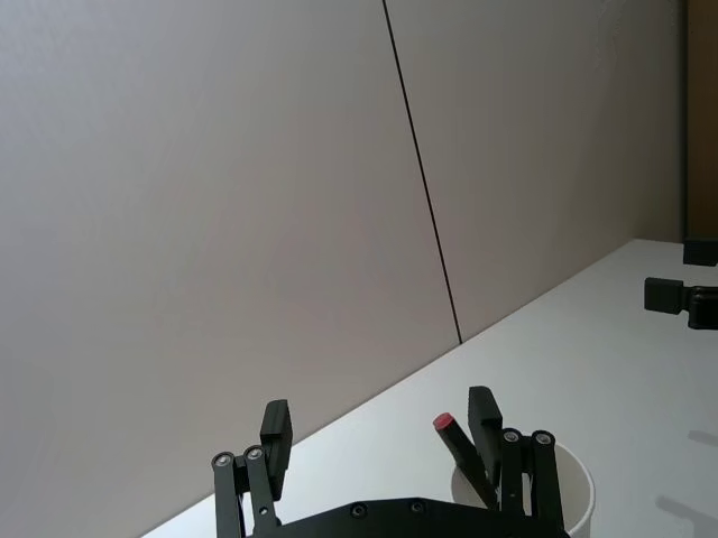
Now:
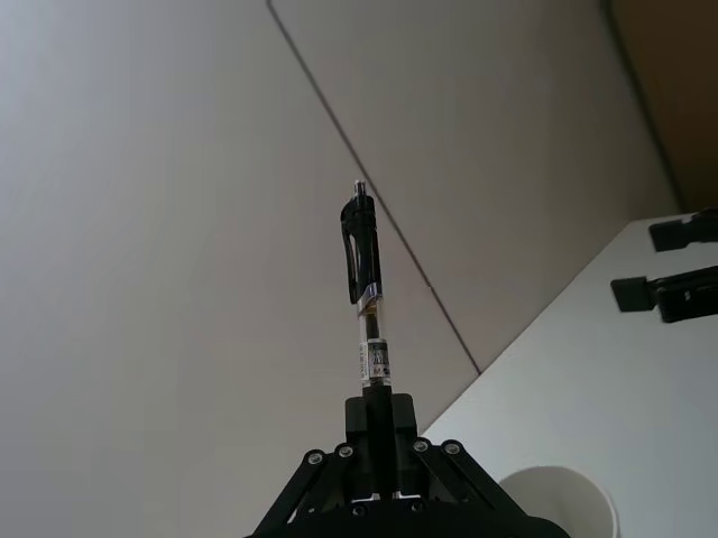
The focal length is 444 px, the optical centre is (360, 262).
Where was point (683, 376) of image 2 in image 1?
[655, 389]
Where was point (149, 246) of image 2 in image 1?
[181, 131]
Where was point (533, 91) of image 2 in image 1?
[587, 84]
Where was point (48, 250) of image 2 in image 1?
[76, 106]
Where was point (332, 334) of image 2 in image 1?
[336, 270]
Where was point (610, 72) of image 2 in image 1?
[663, 87]
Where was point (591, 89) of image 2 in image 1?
[640, 99]
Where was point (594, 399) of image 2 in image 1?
[566, 391]
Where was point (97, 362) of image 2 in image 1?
[102, 236]
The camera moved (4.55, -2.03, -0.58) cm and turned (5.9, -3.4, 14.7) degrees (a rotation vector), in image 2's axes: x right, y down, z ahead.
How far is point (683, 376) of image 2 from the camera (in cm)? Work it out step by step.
Match in image 1: (655, 389)
Lens distortion: small
Without the rotation = (655, 389) rotated by (-5.9, 3.4, -14.7) degrees = (734, 357)
Parallax in x = 734 − 683 = 51 px
Pixels from centre = 734 − 360 = 374 px
Depth = (focal length × move right − pixels from centre × move ahead) ÷ parallax = (444 × 4.55 − 374 × (-0.58)) ÷ 51 = (2020.2 − (-216.92)) ÷ 51 = 2237.12 ÷ 51 = 43.9 cm
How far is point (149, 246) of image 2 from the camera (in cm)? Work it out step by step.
Match in image 1: (181, 131)
Lens distortion: small
Without the rotation = (181, 131) rotated by (-5.9, 3.4, -14.7) degrees = (193, 225)
Parallax in x = 193 − 149 = 44 px
Pixels from centre = 193 − 360 = -167 px
Depth = (focal length × move right − pixels from centre × move ahead) ÷ parallax = (444 × 4.55 − (-167) × (-0.58)) ÷ 44 = (2020.2 − 96.86) ÷ 44 = 1923.34 ÷ 44 = 43.7 cm
